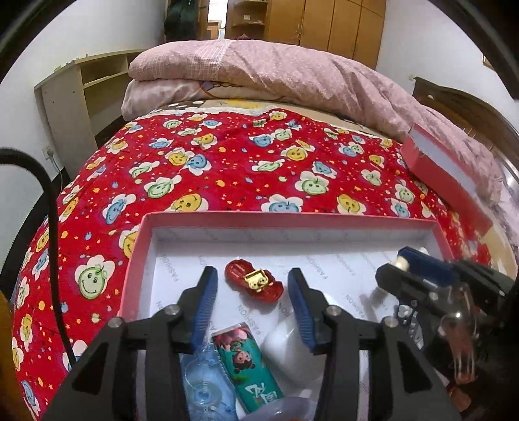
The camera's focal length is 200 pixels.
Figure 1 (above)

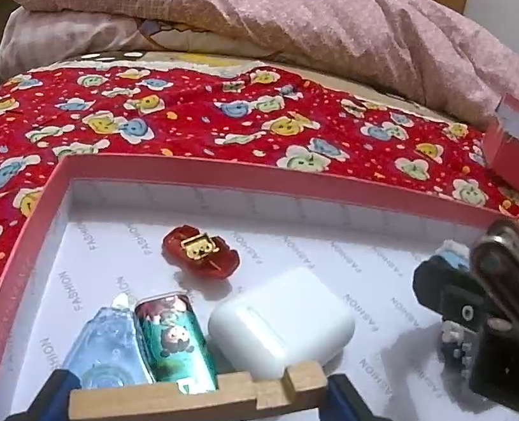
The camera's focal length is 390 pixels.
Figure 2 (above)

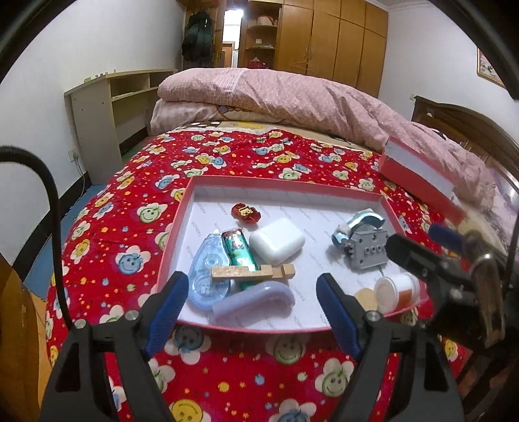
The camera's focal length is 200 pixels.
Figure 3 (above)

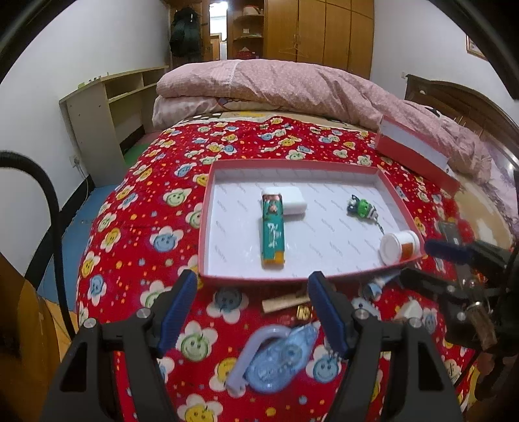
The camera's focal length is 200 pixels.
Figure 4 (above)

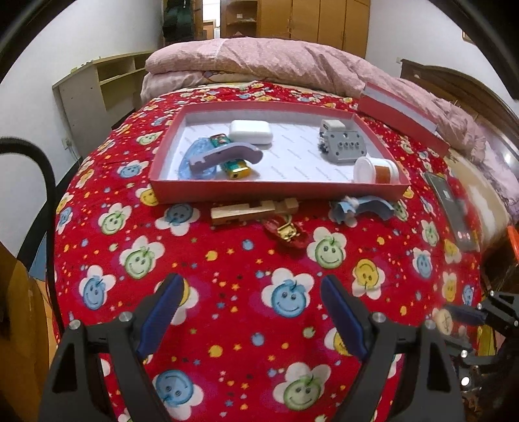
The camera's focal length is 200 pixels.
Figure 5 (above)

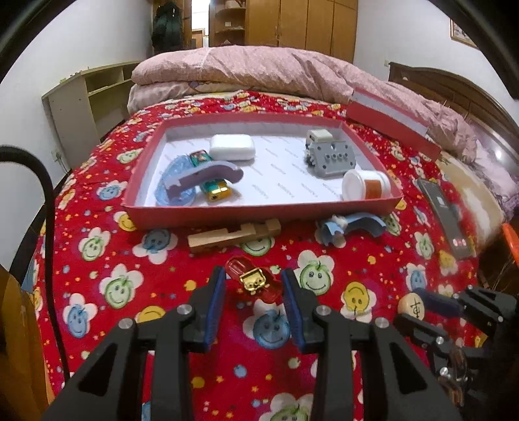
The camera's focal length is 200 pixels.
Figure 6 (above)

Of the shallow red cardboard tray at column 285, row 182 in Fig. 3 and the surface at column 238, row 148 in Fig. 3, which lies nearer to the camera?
The shallow red cardboard tray at column 285, row 182 in Fig. 3.

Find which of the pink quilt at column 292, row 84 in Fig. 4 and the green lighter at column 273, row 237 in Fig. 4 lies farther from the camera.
The pink quilt.

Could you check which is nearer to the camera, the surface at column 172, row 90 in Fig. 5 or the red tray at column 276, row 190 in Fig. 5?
The red tray at column 276, row 190 in Fig. 5.

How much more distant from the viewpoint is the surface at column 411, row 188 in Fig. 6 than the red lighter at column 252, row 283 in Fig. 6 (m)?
0.120 m.

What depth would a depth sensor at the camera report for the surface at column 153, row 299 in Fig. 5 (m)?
0.083 m.

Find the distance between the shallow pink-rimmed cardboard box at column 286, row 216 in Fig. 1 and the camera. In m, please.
0.128 m.

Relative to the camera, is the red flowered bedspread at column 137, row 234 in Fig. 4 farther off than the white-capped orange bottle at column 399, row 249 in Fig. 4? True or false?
True.

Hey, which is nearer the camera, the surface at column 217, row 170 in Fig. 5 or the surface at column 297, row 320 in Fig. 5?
The surface at column 297, row 320 in Fig. 5.

